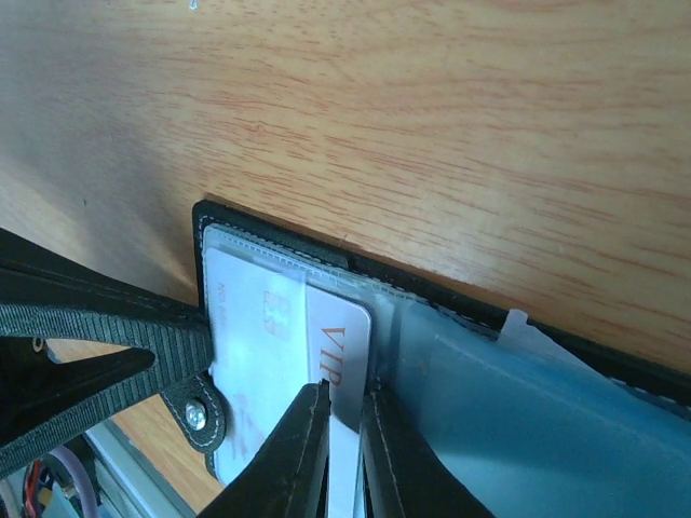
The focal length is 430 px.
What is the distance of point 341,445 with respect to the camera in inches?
3.96

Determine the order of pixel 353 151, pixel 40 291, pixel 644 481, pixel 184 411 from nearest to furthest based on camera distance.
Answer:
pixel 644 481, pixel 353 151, pixel 40 291, pixel 184 411

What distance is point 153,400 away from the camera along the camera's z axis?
7.44 inches

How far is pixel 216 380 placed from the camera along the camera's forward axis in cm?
13.1

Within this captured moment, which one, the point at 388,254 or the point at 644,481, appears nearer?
the point at 644,481

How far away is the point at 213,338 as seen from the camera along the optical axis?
12.5 centimetres

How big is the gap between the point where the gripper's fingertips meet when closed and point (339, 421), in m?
0.006

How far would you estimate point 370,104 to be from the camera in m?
0.081

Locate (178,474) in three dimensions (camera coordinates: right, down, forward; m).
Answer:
(-0.075, 0.100, 0.192)

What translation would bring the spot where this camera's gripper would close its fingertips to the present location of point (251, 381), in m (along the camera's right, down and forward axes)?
(-0.026, 0.001, 0.023)

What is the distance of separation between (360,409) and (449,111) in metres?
0.064

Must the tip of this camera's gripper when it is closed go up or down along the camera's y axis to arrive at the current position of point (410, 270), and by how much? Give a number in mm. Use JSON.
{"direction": "up", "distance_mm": 31}

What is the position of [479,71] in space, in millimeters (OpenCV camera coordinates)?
(22, -29, 67)

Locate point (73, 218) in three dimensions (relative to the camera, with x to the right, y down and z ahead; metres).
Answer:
(-0.124, -0.017, 0.195)

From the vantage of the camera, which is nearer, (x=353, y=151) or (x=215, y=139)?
(x=353, y=151)

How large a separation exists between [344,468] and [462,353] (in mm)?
48

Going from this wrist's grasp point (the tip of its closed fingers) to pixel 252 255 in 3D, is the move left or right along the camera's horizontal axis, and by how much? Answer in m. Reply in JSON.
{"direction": "left", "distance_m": 0.023}

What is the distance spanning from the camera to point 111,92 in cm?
14.3

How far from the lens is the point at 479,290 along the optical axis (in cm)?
7.6

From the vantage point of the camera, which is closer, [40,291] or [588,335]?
[588,335]

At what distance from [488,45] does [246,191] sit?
6.8 cm

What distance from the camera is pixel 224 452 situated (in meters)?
0.139

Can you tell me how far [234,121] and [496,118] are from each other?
0.066 meters

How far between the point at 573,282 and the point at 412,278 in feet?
0.094

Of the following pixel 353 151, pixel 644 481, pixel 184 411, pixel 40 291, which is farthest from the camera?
pixel 184 411

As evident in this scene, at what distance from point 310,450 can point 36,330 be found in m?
0.080

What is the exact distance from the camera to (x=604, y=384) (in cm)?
6.3
